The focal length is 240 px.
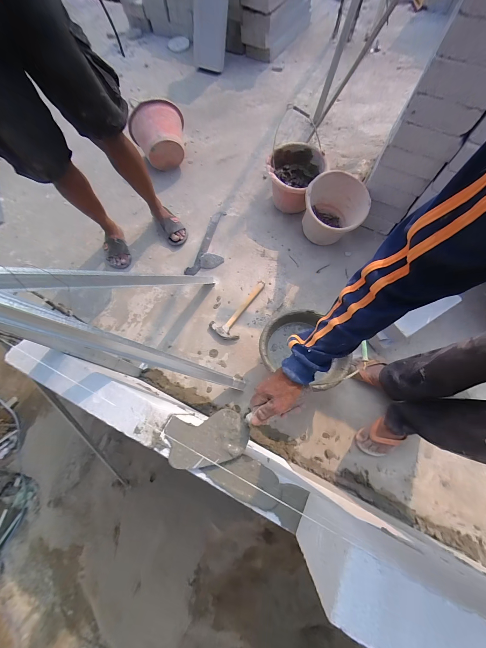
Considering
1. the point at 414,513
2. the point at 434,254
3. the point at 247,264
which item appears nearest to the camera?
the point at 434,254

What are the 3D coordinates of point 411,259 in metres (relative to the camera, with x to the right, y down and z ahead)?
(0.190, -0.073, 0.276)

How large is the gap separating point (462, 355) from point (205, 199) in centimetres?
130.6

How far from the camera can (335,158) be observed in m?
1.429

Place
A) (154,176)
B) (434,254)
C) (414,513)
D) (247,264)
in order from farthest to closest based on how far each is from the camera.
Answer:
(154,176)
(247,264)
(414,513)
(434,254)

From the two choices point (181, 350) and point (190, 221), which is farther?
point (190, 221)

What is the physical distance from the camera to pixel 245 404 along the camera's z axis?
0.928 meters

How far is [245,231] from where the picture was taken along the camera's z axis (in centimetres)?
124.5

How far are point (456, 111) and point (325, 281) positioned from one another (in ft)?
2.123

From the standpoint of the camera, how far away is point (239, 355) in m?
1.005

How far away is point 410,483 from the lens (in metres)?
0.830

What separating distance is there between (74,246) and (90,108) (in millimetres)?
751

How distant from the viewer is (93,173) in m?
1.293

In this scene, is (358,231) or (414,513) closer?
(414,513)

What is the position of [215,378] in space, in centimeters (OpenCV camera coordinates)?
(-9.0, 17.5, 78.8)

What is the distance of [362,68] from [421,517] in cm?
270.1

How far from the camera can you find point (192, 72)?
1880 mm

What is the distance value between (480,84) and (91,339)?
1.167 m

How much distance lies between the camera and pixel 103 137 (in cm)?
79.4

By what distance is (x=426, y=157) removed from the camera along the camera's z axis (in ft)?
2.790

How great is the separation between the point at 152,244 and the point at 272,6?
1946mm

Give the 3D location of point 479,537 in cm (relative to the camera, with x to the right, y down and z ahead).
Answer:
(75.4, 68.0, 78.1)

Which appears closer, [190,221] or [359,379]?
[359,379]
